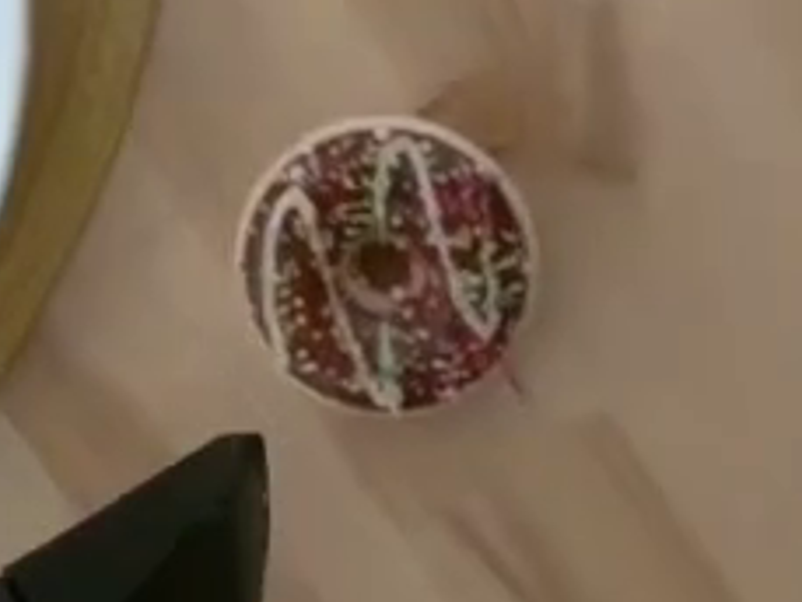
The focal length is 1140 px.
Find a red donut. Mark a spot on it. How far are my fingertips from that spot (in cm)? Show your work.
Where the fingertips would meet: pixel (570, 493), depth ~ 11.0 cm
Red donut: pixel (390, 229), depth ~ 18.1 cm
Ahead = object depth - fingertip depth = 18.1 - 11.0 = 7.1 cm
Right of the fingertips ~ -2.2 cm
Down from the fingertips ~ -3.0 cm
Straight-line distance = sqrt(ahead**2 + right**2 + down**2) = sqrt(7.1**2 + (-2.2)**2 + (-3.0)**2) = 8.0 cm
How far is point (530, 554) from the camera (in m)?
0.204
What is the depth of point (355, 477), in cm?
20.1
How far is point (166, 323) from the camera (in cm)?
19.5
